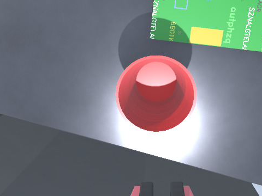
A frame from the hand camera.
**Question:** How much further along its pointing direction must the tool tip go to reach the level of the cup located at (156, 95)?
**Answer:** 25.2cm

